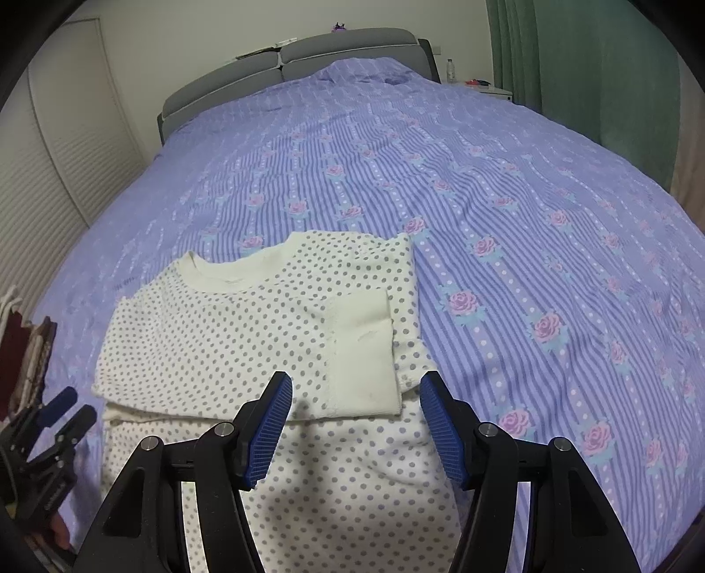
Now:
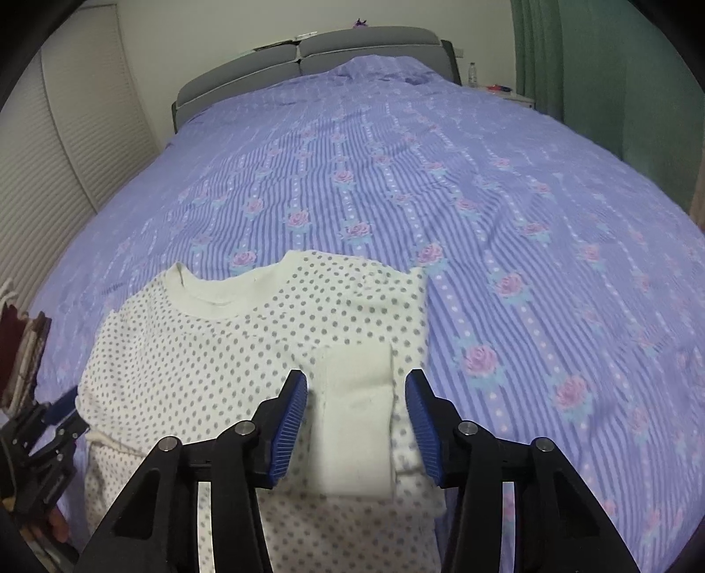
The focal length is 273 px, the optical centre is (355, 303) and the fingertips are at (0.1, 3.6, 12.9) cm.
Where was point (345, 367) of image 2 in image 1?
[350, 310]
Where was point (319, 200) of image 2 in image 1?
[315, 191]
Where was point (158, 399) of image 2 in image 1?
[180, 365]
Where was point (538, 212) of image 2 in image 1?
[508, 188]
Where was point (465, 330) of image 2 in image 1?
[448, 280]
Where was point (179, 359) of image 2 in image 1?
[199, 328]
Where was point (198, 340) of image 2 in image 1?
[218, 308]
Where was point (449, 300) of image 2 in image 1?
[432, 259]
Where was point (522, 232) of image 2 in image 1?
[493, 204]
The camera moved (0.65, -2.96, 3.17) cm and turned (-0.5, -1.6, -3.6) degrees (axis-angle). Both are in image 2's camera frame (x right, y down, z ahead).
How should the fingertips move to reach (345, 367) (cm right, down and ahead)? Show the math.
Match in image 1: (350, 310)
Lens distortion: small
Corrected for the turn = (350, 310) rotated by (0.5, 1.6, 3.6) degrees = (357, 308)
Parallax in y = 308 - 367 = -59 px
Pixels from centre = 308 - 303 = 5 px
Depth = (focal length · move down - pixels from centre · move ahead) / parallax = (273 · (-2.96) - 5 · 3.17) / (-59) = (-808.08 - 15.85) / (-59) = -823.93 / (-59) = 14.0 cm
Right of the camera = (x - centre x) · depth / focal length = (345 - 355) · 14.0 / 273 = -0.5 cm
Down from the camera = (y - centre y) · depth / focal length = (367 - 303) · 14.0 / 273 = 3.3 cm
From the fingertips = (right, down, depth) - fingertips = (-0.5, 3.3, 14.0) - (0.1, 3.6, 12.9) = (-0.6, -0.3, 1.1) cm
Between the fingers? maybe
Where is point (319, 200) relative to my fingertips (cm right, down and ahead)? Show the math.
Match in image 1: (315, 191)
Lens distortion: too large to triangulate
Estimated depth ≈ 25.6 cm
Right of the camera ≈ -3.6 cm
Down from the camera ≈ -10.3 cm
From the fingertips = (right, down, depth) - fingertips = (-3.6, -10.3, 25.6) - (0.1, 3.6, 12.9) = (-3.7, -13.9, 12.7) cm
Between the fingers? no
